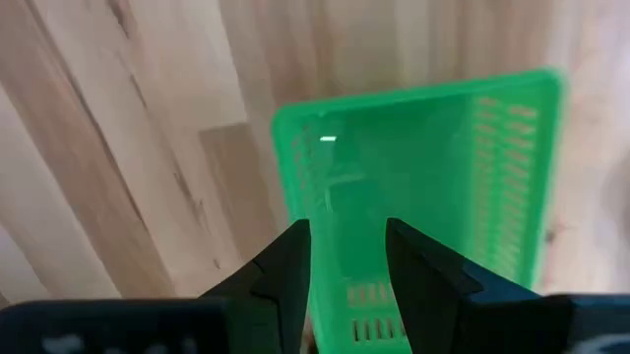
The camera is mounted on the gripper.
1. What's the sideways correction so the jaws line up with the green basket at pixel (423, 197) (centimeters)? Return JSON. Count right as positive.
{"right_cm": 5.5}
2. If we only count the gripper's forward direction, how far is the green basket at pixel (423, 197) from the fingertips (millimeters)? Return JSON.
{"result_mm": 92}
